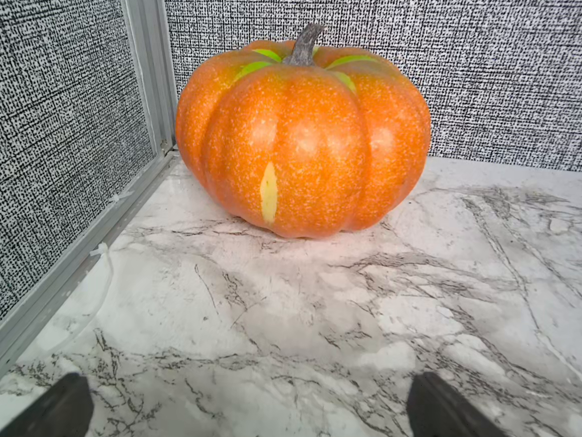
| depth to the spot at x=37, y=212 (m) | 0.281 |
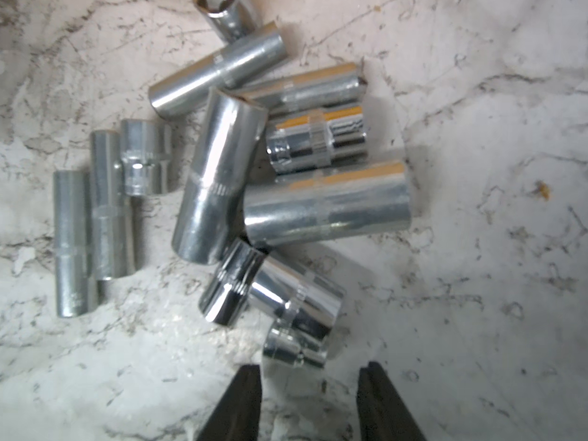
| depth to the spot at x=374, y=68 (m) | 0.104 |
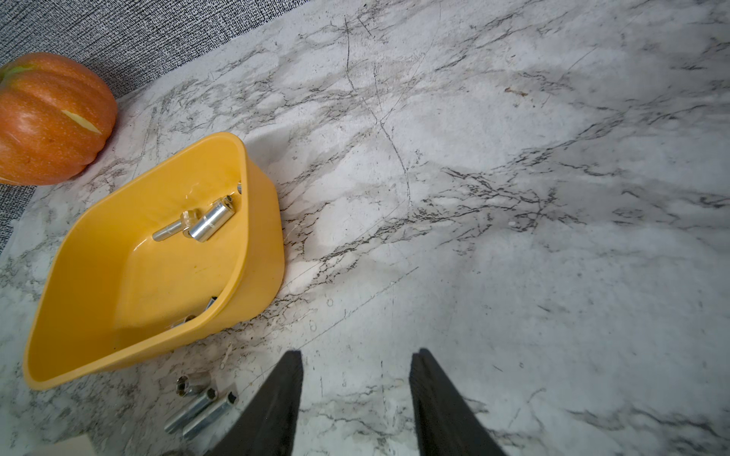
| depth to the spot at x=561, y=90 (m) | 0.207 |
